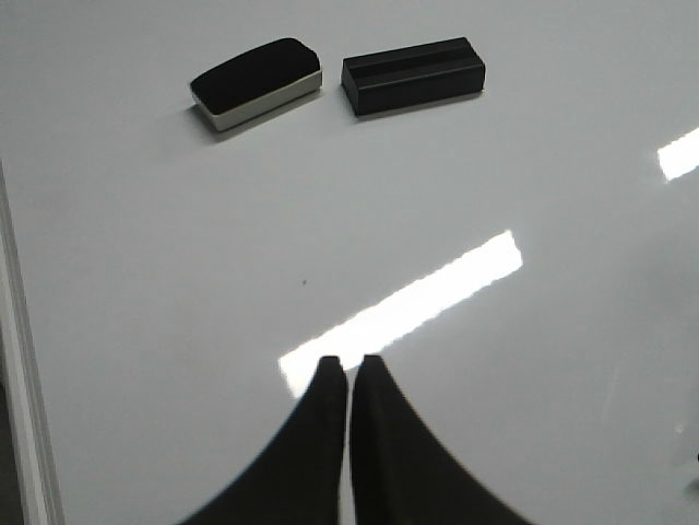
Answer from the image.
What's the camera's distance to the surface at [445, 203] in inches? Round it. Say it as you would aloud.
Seventeen inches
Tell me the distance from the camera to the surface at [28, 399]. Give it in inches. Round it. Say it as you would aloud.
Fourteen inches
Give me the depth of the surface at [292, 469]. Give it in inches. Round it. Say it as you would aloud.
Three inches
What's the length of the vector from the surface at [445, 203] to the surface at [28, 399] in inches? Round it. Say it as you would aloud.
Thirteen inches
